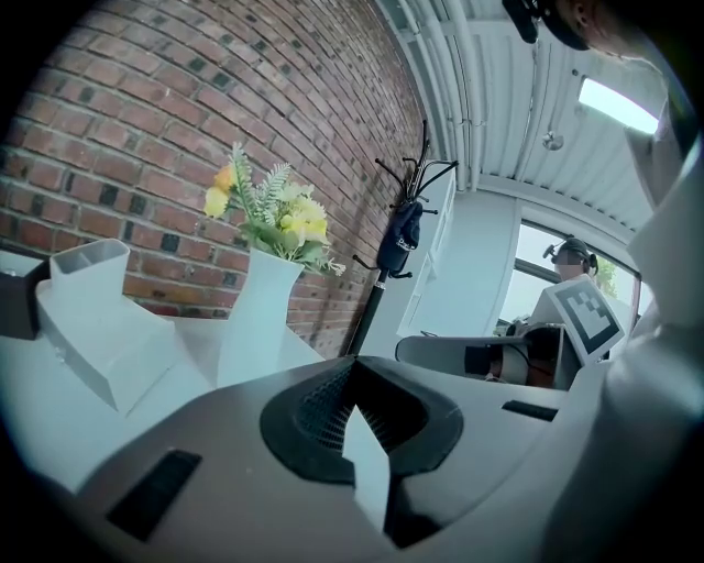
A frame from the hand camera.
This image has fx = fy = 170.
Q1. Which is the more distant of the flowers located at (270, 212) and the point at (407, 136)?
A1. point at (407, 136)

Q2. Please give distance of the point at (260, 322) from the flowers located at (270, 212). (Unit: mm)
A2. 147

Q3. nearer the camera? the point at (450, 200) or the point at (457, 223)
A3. point at (450, 200)

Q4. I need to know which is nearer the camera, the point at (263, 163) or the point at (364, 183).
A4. point at (263, 163)

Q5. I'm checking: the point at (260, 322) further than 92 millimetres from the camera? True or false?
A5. True.

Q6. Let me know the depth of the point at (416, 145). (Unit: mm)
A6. 1082

